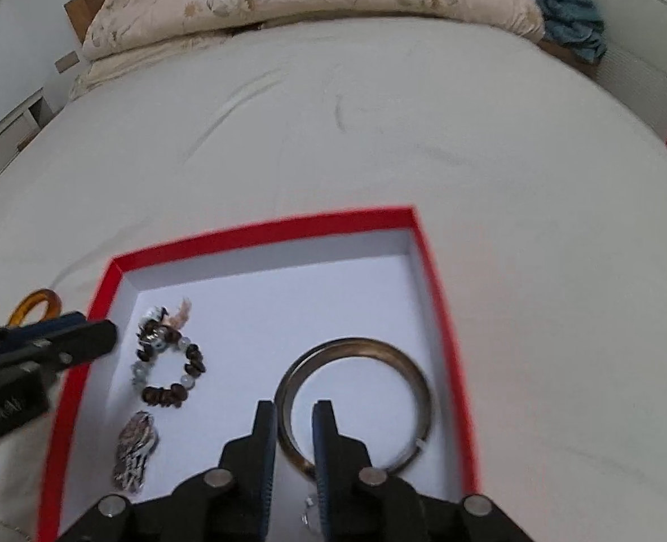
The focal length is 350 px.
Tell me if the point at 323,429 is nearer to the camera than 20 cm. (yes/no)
Yes.
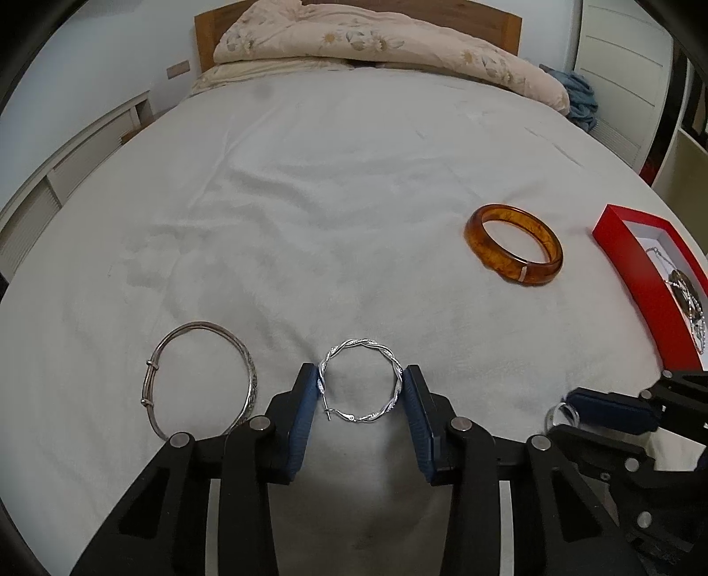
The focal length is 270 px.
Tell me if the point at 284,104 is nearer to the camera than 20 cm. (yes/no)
No.
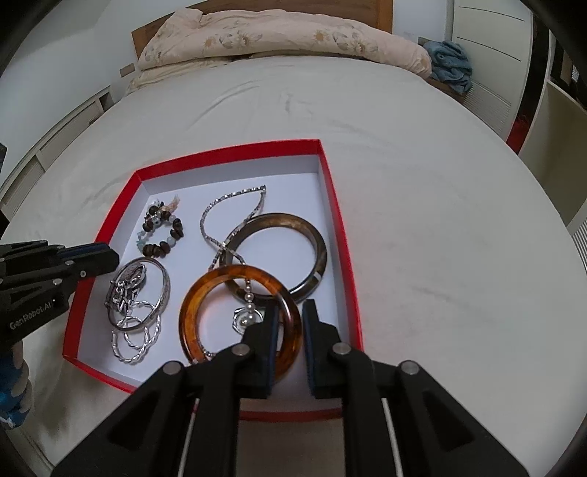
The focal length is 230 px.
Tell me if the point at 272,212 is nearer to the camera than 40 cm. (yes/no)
Yes.
